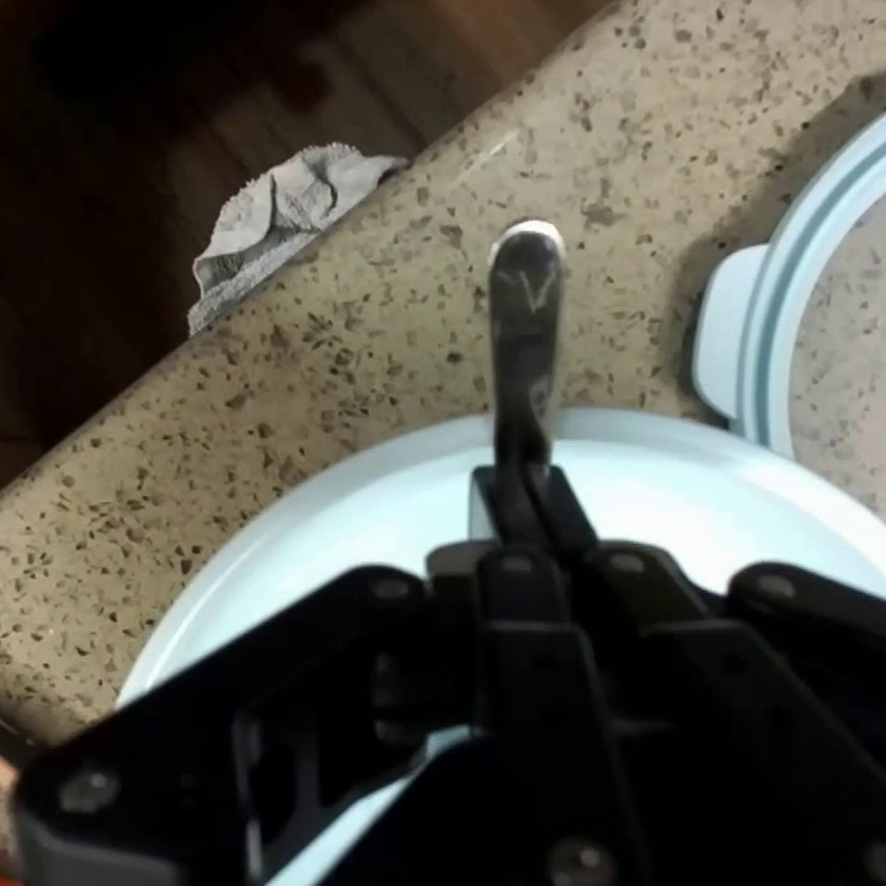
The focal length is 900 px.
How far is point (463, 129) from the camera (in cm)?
25.5
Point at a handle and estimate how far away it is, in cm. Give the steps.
Location: (732, 281)
Endpoints: (711, 407), (739, 250)
Apparent size = sqrt((739 - 711)**2 + (407 - 250)**2) = 159 px
True size ~ 4.3 cm
Depth = focal length * true size / apparent size = 900 * 4.3 / 159 = 24.3 cm
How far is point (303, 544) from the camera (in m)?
0.175
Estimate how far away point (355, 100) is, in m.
1.121
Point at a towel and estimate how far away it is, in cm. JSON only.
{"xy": [289, 204], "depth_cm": 33.6}
